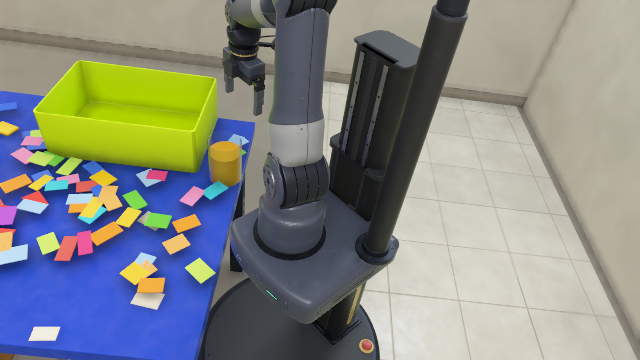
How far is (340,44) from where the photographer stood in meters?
2.965

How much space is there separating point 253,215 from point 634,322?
1815 millimetres

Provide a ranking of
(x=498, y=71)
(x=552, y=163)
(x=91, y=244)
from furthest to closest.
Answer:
(x=498, y=71) → (x=552, y=163) → (x=91, y=244)

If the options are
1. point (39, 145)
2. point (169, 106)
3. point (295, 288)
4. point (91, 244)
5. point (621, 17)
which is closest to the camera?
point (295, 288)

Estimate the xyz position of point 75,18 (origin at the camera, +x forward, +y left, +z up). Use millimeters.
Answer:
(2930, 1551, 1025)

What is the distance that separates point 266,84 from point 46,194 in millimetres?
1994

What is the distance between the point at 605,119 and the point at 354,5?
4.958 feet

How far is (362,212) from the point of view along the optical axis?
110.2cm

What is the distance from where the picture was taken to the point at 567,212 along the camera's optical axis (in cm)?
246.6

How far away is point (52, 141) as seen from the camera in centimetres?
125.0

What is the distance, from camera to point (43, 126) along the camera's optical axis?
47.89 inches

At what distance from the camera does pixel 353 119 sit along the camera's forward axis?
0.997 meters

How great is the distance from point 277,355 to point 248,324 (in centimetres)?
14.1

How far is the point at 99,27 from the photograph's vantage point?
2.964m

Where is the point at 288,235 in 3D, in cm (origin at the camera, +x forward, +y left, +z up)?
(94.1, 6.4, -11.3)

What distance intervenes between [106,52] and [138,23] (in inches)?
13.14

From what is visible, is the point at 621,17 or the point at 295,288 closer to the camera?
the point at 295,288

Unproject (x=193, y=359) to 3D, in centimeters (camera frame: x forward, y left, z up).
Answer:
(92.1, 25.2, -35.8)

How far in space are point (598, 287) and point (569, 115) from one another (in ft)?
3.334

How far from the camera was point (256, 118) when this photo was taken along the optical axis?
274.7 cm

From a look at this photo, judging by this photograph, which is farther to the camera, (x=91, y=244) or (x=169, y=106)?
(x=169, y=106)

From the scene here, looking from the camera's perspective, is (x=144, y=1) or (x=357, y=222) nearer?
(x=357, y=222)

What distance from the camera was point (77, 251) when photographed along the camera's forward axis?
1073 millimetres
